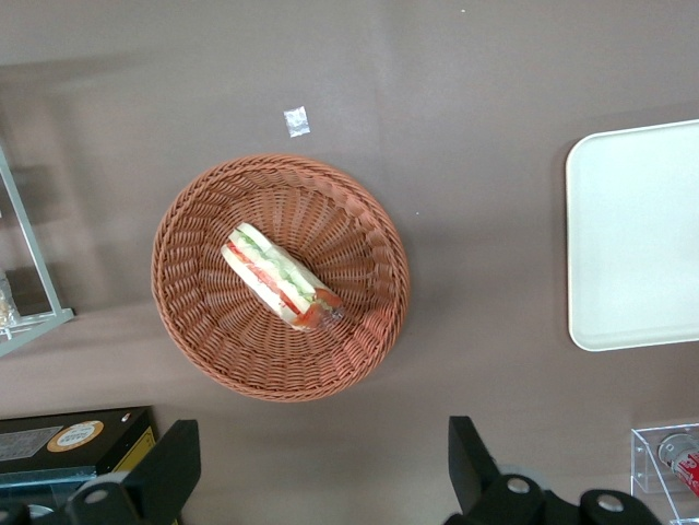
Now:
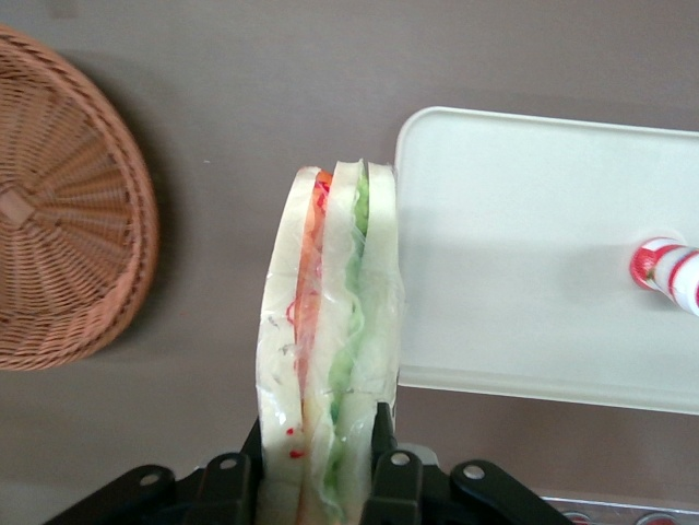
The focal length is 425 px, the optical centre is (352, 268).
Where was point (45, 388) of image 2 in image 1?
[307, 413]
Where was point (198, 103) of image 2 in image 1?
[406, 172]
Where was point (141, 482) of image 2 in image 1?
on the gripper
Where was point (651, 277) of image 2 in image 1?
out of view
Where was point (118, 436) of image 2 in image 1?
[368, 440]
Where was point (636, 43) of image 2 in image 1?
out of view
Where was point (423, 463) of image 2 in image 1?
on the gripper
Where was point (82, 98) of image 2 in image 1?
[348, 190]
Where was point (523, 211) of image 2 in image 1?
[672, 195]
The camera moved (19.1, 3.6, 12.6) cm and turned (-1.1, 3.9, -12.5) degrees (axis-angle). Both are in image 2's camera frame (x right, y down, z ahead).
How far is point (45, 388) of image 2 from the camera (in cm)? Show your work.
Match in image 1: (307, 413)
Lens distortion: small
With the camera's turn undone = (307, 413) rotated by (1.1, -3.9, 12.5) degrees = (248, 389)
Parallax in x = 248 - 45 = 203 px
Pixels from centre = 248 - 352 = -104 px
Depth = (focal length * move right - pixels from centre * move ahead) / parallax = (425 * 19.1 - (-104) * 12.6) / 203 = (8117.5 - (-1310.4)) / 203 = 9427.9 / 203 = 46.4 cm
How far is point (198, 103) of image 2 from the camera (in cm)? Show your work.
Match in image 1: (406, 172)
Lens distortion: small
With the camera's turn undone = (406, 172) rotated by (1.1, -3.9, 12.5) degrees = (397, 175)
Parallax in x = 397 - 198 = 199 px
Pixels from centre = 397 - 352 = 45 px
Depth = (focal length * move right - pixels from centre * move ahead) / parallax = (425 * 19.1 - 45 * 12.6) / 199 = (8117.5 - 567) / 199 = 7550.5 / 199 = 37.9 cm
